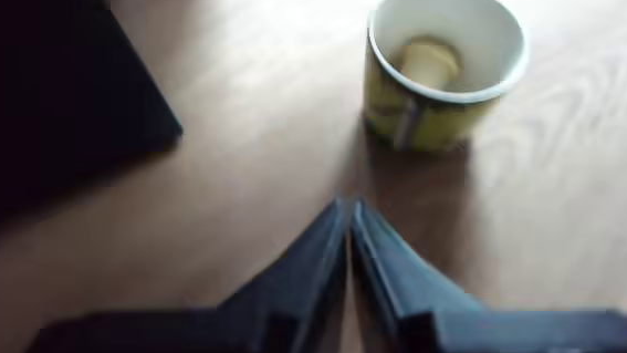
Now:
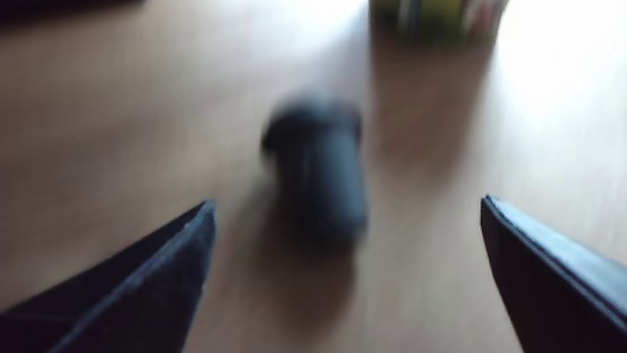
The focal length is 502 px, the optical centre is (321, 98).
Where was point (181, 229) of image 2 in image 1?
on the gripper
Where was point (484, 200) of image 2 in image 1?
on the gripper
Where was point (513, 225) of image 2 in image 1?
on the gripper
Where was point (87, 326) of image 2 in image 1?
on the gripper
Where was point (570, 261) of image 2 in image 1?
on the gripper
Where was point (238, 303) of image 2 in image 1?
out of view
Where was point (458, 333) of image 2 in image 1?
out of view
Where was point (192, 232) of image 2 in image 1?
on the gripper
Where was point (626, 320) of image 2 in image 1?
on the gripper
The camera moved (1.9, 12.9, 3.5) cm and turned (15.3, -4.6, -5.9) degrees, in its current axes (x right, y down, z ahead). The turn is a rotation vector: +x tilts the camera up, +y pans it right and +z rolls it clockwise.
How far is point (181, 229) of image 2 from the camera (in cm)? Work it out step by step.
Same point in image 1: it moves with the camera, so can't triangulate
Depth ≈ 11.3 cm
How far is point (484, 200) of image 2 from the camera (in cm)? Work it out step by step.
Same point in image 1: it moves with the camera, so can't triangulate
Depth ≈ 13.2 cm
